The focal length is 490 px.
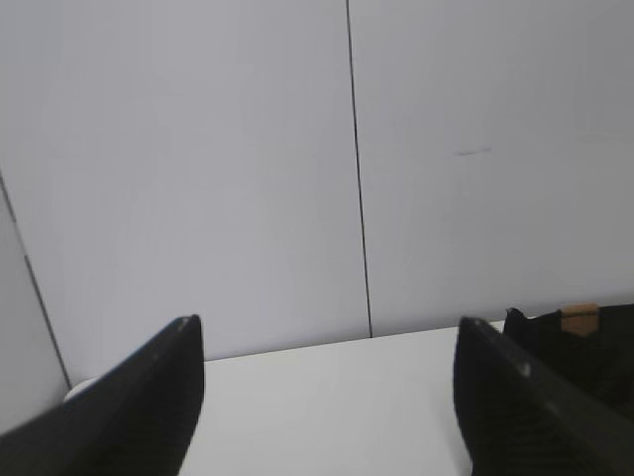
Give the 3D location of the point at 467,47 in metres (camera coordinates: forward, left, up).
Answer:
(0.533, -0.163, 0.190)

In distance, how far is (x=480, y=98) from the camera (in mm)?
556

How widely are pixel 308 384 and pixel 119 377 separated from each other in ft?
1.655

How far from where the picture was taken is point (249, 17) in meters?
0.504

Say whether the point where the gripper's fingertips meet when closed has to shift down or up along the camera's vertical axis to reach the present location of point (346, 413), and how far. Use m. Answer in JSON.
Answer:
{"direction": "down", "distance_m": 0.170}

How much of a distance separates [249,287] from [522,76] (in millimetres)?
406

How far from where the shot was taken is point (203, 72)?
521 millimetres

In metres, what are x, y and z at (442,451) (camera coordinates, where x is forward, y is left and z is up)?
(0.456, -0.116, -0.213)

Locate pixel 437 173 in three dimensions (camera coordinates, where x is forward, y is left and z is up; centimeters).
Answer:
(58.5, -14.4, 5.8)

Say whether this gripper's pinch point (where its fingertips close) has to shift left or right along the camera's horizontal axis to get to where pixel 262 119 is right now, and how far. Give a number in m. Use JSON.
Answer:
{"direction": "left", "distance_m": 0.064}

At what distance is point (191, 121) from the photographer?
1.765ft

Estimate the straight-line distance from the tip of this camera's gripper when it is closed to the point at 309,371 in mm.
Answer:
489

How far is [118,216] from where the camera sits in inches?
22.51

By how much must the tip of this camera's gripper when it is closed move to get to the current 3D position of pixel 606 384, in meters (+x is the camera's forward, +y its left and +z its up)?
(0.155, -0.160, -0.059)

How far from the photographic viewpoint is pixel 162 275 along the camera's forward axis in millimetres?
602

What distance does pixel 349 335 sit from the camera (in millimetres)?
658

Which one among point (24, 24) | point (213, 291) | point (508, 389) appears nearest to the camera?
point (508, 389)

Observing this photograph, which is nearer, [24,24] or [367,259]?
[24,24]

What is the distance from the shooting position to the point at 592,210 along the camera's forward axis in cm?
61.7

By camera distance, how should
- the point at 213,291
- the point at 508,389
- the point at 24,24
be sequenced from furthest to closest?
the point at 213,291 → the point at 24,24 → the point at 508,389

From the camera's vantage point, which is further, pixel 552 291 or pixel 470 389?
pixel 552 291

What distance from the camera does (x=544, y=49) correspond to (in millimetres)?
540

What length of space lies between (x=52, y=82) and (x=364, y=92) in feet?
1.080

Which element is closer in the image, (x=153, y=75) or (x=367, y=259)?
(x=153, y=75)

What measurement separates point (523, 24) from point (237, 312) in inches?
18.67

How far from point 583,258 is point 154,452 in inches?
26.28

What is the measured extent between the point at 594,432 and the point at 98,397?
0.077 m
